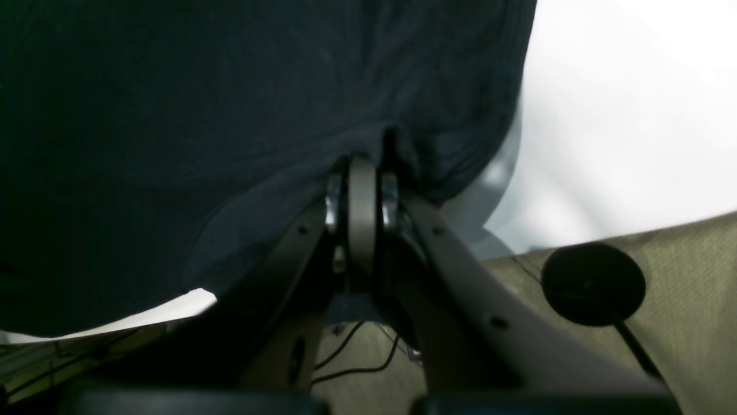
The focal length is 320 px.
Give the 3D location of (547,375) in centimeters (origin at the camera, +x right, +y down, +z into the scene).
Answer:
(2.7, 2.5, 4.7)

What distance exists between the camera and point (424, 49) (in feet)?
0.47

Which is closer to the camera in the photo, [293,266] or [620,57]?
[293,266]

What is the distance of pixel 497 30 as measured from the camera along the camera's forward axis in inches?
5.58

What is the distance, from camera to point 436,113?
5.76 inches

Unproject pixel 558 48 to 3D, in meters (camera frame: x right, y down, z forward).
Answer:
(0.089, -0.074, 0.147)

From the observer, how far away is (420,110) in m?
0.15

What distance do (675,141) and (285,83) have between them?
0.605 ft

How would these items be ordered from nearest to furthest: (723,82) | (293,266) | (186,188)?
1. (293,266)
2. (723,82)
3. (186,188)

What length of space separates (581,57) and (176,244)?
0.25 metres

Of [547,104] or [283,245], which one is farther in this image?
[547,104]

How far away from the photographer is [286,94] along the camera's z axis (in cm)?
16.5

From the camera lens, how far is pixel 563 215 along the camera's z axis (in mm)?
157

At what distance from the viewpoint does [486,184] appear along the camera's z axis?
0.17 m

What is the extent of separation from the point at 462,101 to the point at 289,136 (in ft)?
0.29

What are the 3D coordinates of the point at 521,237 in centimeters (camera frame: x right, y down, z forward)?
(8.0, 1.6, 16.6)

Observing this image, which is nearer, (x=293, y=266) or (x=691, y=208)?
(x=293, y=266)

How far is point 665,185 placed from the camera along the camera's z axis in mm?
141

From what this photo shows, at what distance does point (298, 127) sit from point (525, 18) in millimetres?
121

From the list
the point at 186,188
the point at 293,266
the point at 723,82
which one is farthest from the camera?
the point at 186,188

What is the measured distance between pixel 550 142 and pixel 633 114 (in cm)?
3.5

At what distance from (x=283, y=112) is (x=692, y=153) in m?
0.19

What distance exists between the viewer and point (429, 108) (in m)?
0.15
